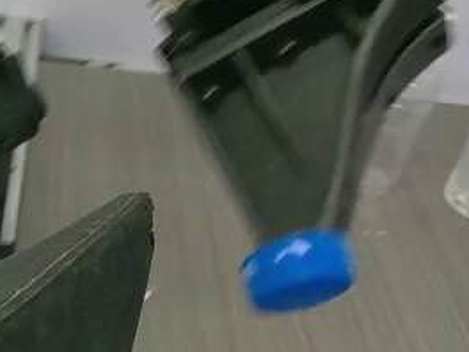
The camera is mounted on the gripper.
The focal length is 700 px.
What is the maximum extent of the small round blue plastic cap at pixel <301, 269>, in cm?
The object referred to as the small round blue plastic cap at pixel <301, 269> is roughly 2.9 centimetres long.

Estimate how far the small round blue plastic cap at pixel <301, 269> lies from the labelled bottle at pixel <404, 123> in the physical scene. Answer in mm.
The real-world distance between the labelled bottle at pixel <404, 123> and the small round blue plastic cap at pixel <301, 269> is approximately 579 millimetres.

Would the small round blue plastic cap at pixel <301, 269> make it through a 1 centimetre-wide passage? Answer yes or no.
no

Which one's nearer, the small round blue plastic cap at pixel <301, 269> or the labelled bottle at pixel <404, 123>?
Out of the small round blue plastic cap at pixel <301, 269> and the labelled bottle at pixel <404, 123>, closest to the camera is the small round blue plastic cap.

